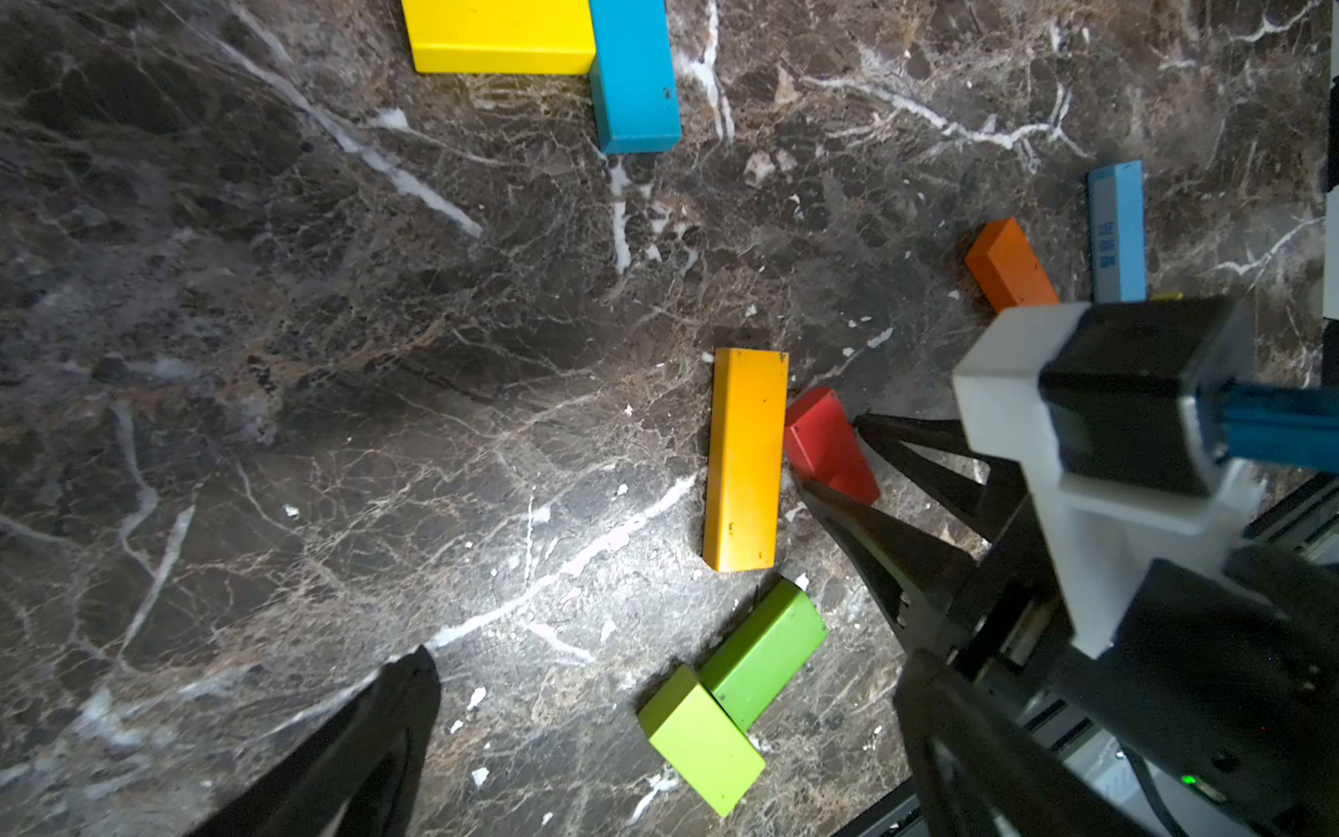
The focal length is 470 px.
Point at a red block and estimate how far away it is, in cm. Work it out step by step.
Pixel: (818, 434)
Endpoints: (792, 470), (857, 439)
Span in the image = sqrt((857 - 792)^2 + (470 - 439)^2) = 72 px
True span: about 3.4 cm
Distance from the camera = focal length * true span / span in the image = 470 * 3.4 / 72 = 22.2 cm
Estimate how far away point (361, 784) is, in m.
0.073
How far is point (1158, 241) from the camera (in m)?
0.332
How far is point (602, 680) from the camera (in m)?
0.201
